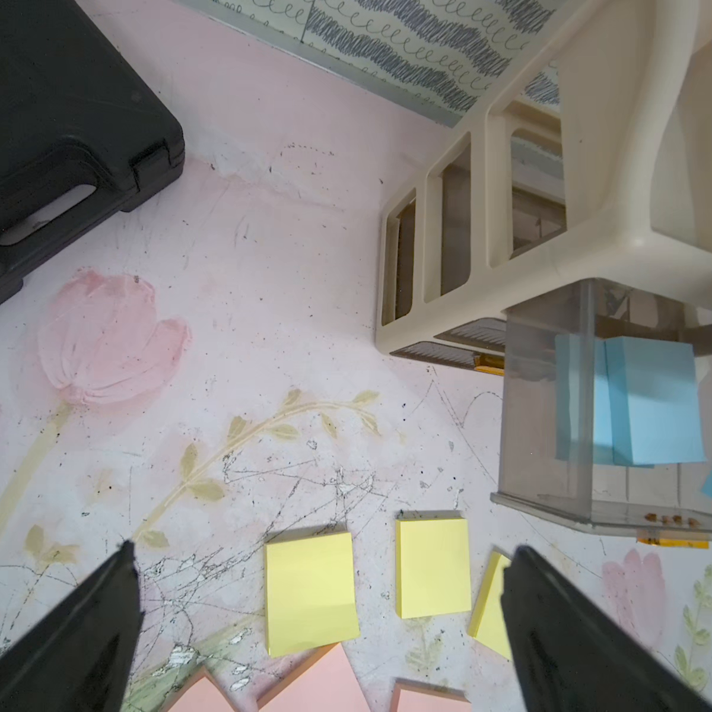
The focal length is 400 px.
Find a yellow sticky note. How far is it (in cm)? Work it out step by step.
Location: (309, 567)
Opposite edges: (266, 598), (354, 590)
Apparent size = √((354 - 266)² + (598 - 590)²) = 88 px
Physical size ≈ 7.6 cm
Distance = focal length · physical size / apparent size = 400 · 7.6 / 88 = 34.5 cm
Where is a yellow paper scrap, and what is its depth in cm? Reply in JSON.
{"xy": [487, 624], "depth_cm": 38.2}
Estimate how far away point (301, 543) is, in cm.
33.9
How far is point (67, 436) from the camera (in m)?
0.30
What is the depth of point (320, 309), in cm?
39.5
